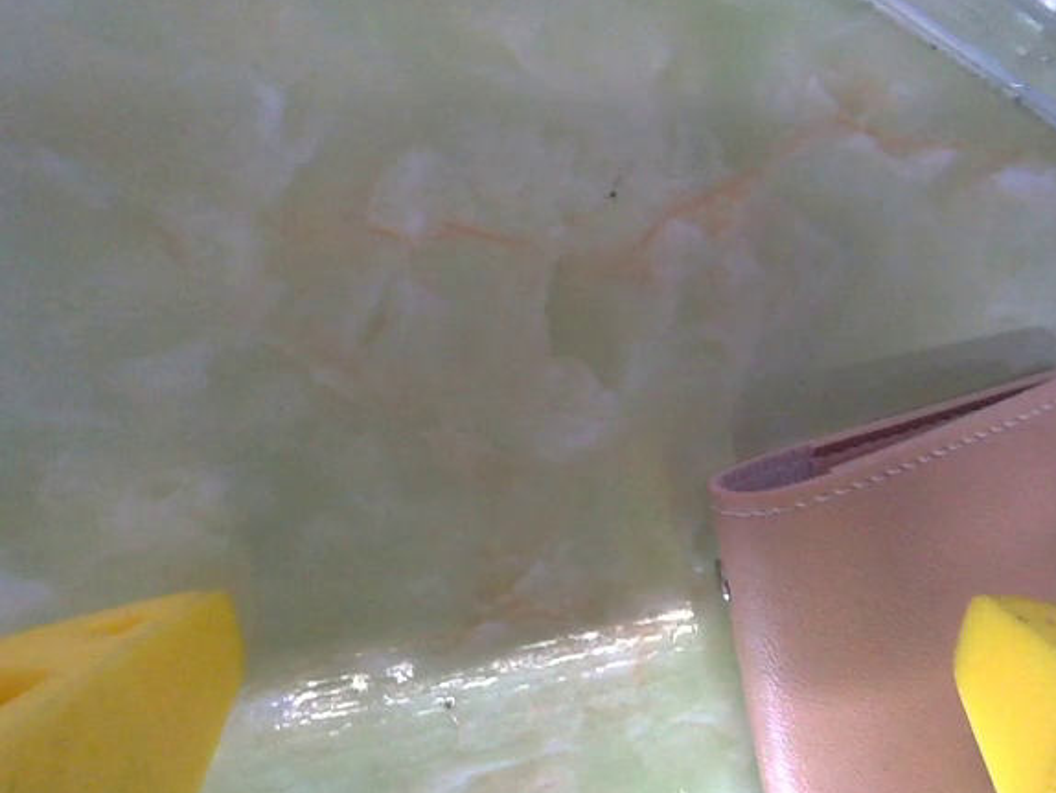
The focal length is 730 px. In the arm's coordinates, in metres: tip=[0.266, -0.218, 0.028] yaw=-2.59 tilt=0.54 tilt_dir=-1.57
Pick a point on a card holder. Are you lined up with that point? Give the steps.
Card holder: at (920, 598)
Spot straight below the gripper: (566, 547)
Error right in the picture ≈ 0.053 m
Error up in the picture ≈ -0.008 m
Picture right, in the arm's axes = (cos(yaw), sin(yaw)) = (cos(-2.59), sin(-2.59)) = (-0.852, -0.524)
Picture up, in the arm's axes = (-sin(yaw), cos(yaw)) = (0.524, -0.852)
Move = error right × picture right + error up × picture up = 0.053 × (-0.852, -0.524) + (-0.008) × (0.524, -0.852) = (-0.049, -0.021) m
New position = tip + move = (0.266, -0.218) + (-0.049, -0.021) = (0.217, -0.239) m
Length of the move = √((-0.049)² + (-0.021)²) = 0.053 m
Lined up (within 0.02 m)? 0.053 ≥ 0.02, so no
